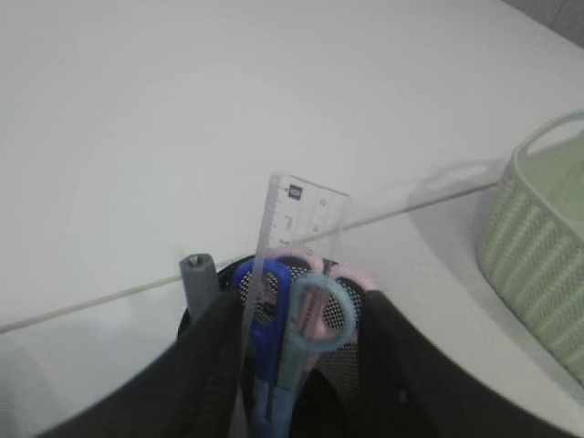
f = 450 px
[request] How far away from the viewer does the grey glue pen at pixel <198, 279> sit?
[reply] Estimated at 5.9 in.
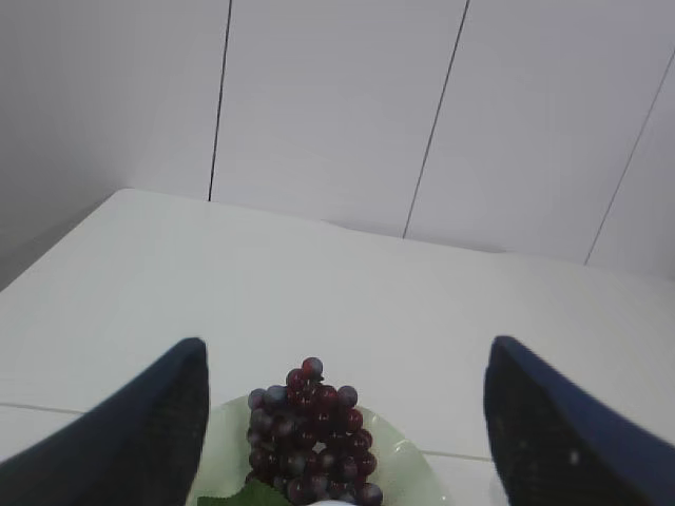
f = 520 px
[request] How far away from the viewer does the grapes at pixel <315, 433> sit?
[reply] Estimated at 15.2 in.
